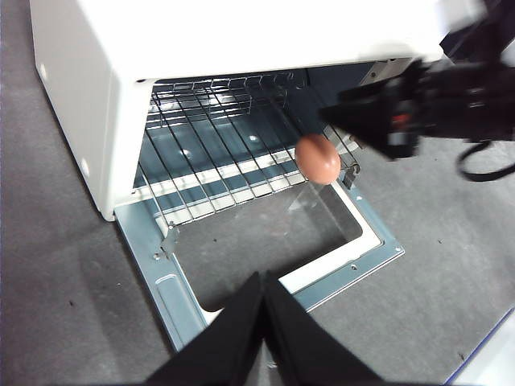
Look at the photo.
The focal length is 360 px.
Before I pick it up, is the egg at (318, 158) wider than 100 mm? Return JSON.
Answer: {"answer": false}
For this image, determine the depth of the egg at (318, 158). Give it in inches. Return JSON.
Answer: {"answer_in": 15}
